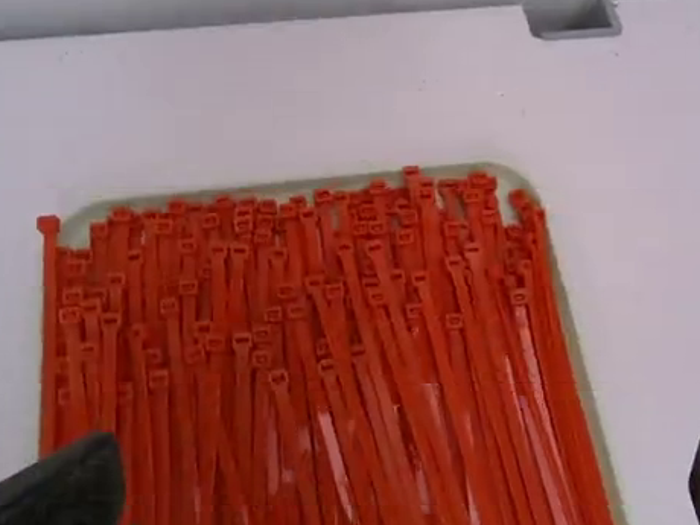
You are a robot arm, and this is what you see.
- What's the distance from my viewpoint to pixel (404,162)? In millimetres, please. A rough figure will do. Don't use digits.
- three hundred forty-six millimetres
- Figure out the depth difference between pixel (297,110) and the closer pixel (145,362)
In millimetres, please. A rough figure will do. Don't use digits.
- sixty-six millimetres
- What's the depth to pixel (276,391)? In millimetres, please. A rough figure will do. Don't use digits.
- two hundred eighty-six millimetres
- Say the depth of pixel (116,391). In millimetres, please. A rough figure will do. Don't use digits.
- two hundred eighty-six millimetres
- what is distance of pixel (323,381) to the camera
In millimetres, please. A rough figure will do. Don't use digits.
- two hundred eighty-nine millimetres
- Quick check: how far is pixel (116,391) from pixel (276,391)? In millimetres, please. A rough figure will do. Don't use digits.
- seventy-three millimetres
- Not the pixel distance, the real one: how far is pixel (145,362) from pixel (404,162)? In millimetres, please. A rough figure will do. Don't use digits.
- one hundred seventy-five millimetres
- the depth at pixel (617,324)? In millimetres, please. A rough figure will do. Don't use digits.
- three hundred fifteen millimetres
